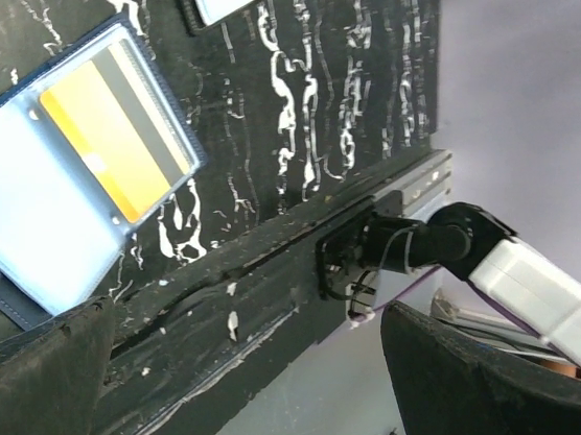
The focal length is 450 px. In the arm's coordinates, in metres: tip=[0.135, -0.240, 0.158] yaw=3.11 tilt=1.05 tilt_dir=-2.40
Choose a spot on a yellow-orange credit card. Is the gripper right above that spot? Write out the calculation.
Yellow-orange credit card: at (106, 109)
Going straight down, the gripper lands at: (51, 253)
Error right in the picture ~ 0.038 m
Error up in the picture ~ 0.073 m
Picture right, in the arm's axes = (cos(yaw), sin(yaw)) = (cos(3.11), sin(3.11)) = (-1.000, 0.032)
Picture up, in the arm's axes = (-sin(yaw), cos(yaw)) = (-0.032, -1.000)
Move = error right * picture right + error up * picture up = 0.038 * (-1.000, 0.032) + 0.073 * (-0.032, -1.000) = (-0.040, -0.072) m
Goal = tip + move = (0.135, -0.240) + (-0.040, -0.072) = (0.095, -0.312) m
Distance to move = sqrt((-0.040)**2 + (-0.072)**2) = 0.082 m
Lined up (within 0.02 m)? 0.082 >= 0.02, so no
